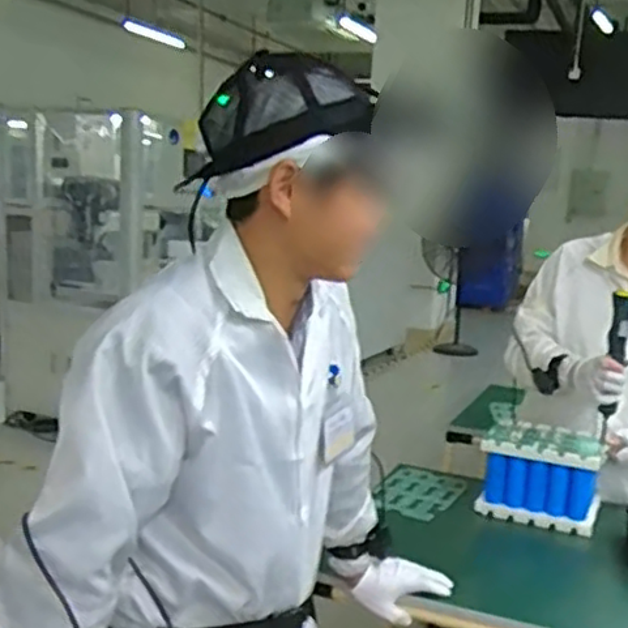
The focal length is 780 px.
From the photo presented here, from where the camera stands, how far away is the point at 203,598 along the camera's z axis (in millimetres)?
914

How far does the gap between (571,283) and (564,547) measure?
66.4 centimetres

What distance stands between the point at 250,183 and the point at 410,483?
1.12m

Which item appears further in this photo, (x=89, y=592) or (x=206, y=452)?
(x=206, y=452)

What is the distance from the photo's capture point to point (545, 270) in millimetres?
1965

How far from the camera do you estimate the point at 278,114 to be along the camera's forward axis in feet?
2.96

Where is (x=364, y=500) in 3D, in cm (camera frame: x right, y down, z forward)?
(8.2, 30.0, 123.1)

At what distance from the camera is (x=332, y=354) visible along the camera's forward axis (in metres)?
1.08

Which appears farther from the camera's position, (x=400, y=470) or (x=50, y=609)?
(x=400, y=470)

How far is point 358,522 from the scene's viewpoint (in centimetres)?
123.8

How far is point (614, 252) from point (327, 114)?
1.25m

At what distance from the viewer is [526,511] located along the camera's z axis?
5.423 ft

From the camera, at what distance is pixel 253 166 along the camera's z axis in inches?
34.99

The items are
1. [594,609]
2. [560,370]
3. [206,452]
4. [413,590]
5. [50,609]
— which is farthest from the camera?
[560,370]

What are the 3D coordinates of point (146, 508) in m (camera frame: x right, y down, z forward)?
(-0.186, 0.218, 0.877)

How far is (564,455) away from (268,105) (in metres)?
1.06

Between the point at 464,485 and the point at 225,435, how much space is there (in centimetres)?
116.5

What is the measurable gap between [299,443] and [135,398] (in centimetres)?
24.4

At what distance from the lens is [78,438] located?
80.5 cm

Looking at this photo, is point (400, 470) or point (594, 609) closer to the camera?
point (594, 609)

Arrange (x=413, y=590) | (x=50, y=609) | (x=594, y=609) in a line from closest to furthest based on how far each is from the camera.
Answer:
(x=50, y=609)
(x=413, y=590)
(x=594, y=609)

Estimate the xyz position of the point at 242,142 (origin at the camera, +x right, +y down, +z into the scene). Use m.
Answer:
(-0.081, -0.195, 0.910)

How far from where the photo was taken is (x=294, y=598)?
981 mm
